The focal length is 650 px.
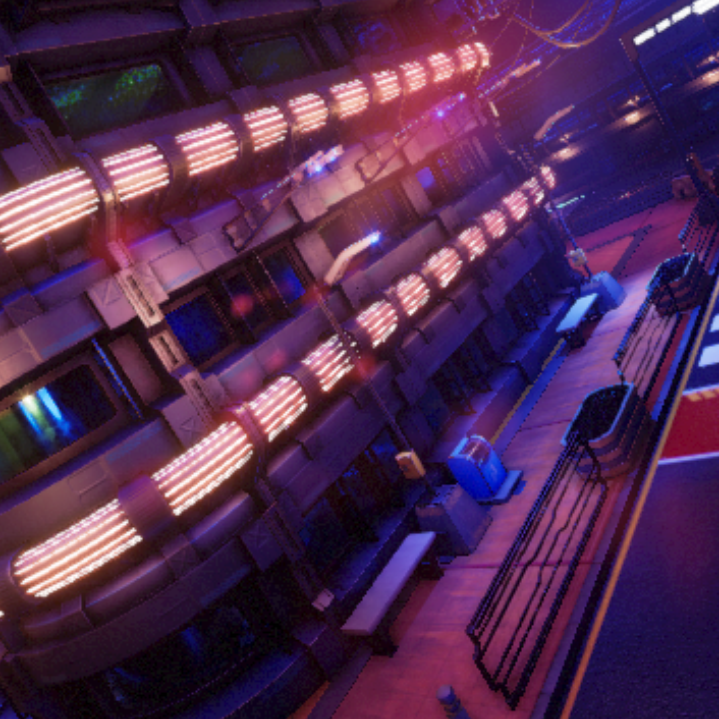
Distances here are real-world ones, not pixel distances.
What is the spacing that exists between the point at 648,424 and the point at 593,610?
4950 millimetres

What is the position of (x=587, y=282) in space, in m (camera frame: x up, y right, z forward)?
(2.51, 7.09, 21.42)

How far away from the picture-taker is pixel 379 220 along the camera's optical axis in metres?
17.0

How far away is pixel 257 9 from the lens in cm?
1493

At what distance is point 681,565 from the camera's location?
33.3 ft

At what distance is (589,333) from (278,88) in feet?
38.4

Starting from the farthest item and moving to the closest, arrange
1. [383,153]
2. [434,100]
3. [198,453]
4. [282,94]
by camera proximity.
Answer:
[434,100]
[383,153]
[282,94]
[198,453]

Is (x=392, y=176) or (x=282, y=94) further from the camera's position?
(x=392, y=176)

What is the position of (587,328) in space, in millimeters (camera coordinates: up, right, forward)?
(989, 6851, 20770)

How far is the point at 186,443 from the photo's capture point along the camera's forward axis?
1041 cm

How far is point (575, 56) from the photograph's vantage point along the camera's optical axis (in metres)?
45.5

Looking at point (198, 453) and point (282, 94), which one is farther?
point (282, 94)

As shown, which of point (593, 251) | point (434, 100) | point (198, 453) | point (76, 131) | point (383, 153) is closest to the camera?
point (198, 453)

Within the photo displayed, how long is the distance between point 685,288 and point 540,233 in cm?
524

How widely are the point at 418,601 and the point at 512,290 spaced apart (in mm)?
11617

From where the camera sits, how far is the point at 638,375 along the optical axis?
16049 mm

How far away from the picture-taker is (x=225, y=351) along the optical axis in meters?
12.4

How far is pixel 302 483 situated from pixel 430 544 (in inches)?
103

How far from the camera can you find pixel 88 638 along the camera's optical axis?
1025 centimetres

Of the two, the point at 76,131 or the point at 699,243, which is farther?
the point at 699,243

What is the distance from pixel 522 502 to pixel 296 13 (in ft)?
42.2

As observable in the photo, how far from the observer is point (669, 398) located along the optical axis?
1457 cm

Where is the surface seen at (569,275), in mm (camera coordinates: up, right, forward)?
(2862, 6913, 22660)
